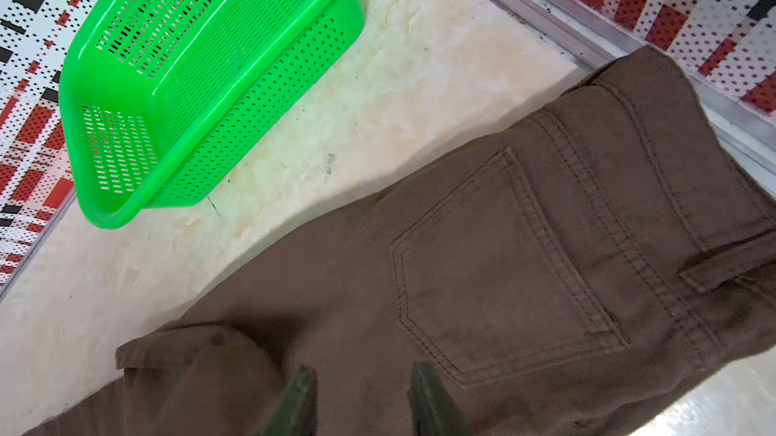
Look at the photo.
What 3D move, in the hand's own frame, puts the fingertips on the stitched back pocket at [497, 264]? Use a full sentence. Move 10.0 cm to the right, 5.3 cm down and 13.5 cm forward.
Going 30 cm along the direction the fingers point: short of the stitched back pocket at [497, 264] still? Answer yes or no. no
